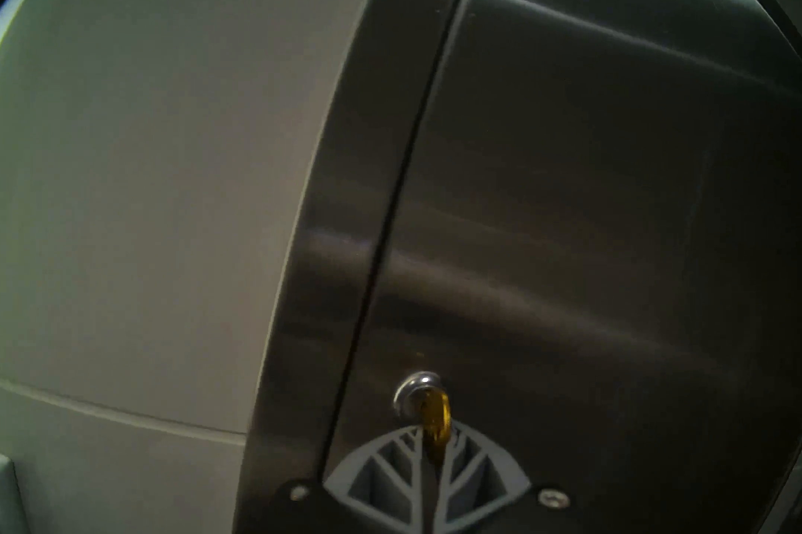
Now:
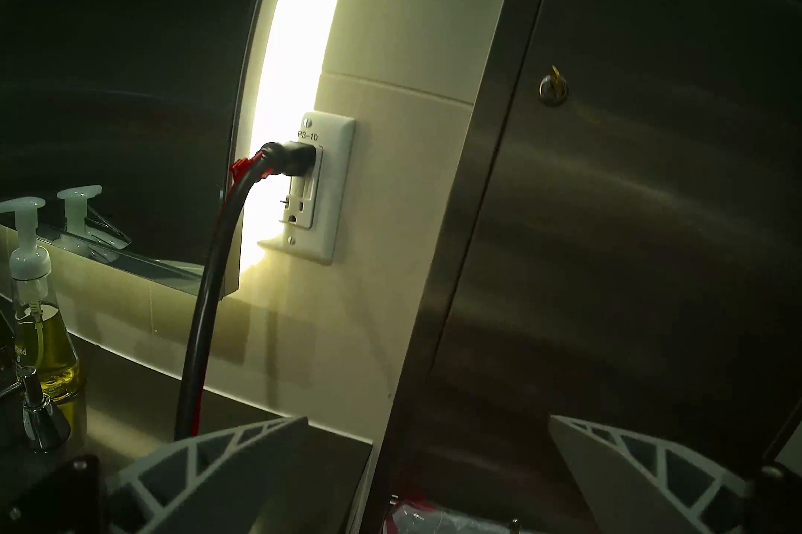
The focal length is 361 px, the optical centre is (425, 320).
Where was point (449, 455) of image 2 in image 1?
out of view
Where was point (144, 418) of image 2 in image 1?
out of view
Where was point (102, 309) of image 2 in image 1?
out of view
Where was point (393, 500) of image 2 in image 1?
out of view
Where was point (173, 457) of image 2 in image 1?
on the gripper
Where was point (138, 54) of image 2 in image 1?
out of view
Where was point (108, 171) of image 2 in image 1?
out of view
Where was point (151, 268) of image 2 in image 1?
out of view
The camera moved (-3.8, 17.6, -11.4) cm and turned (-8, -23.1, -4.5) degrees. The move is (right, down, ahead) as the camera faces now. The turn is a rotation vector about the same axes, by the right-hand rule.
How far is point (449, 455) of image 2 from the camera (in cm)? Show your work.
Same point in image 1: out of view, so can't triangulate
Estimated depth ≈ 42.1 cm
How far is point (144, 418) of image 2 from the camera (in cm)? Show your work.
Same point in image 1: out of view, so can't triangulate
Estimated depth ≈ 33.1 cm
